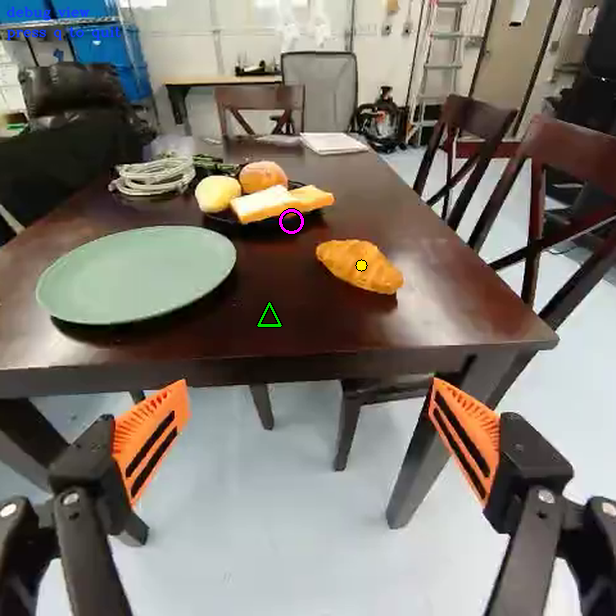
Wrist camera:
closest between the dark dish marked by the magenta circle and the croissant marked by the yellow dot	The croissant.
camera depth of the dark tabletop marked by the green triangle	375 millimeters.
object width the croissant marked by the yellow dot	65 millimeters.
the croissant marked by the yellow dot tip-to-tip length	132 millimeters.
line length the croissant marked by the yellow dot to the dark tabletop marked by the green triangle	137 millimeters.
